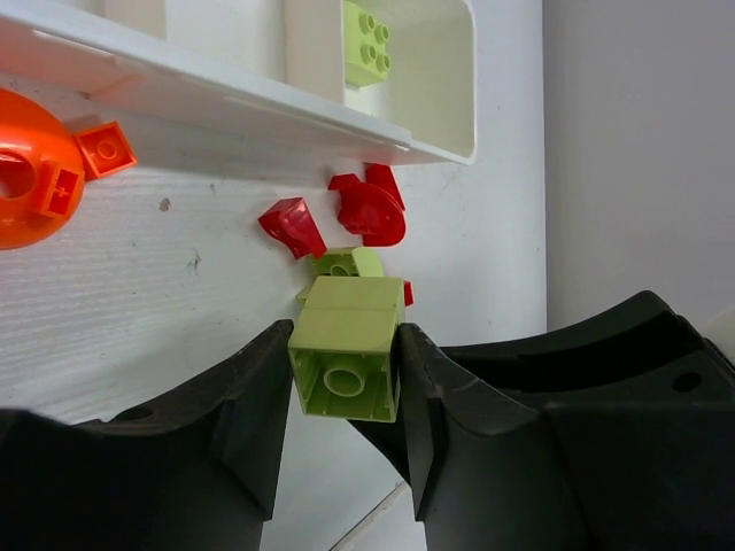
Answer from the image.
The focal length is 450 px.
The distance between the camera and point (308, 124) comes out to 6.9 inches.
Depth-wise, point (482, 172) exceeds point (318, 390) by 11.6 inches.
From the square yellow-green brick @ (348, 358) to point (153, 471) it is 3.7 inches.
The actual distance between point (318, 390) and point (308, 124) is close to 4.0 inches.
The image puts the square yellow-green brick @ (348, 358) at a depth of 5.6 inches.
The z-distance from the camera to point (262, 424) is 3.8 inches.
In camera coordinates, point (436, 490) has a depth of 2.9 inches.
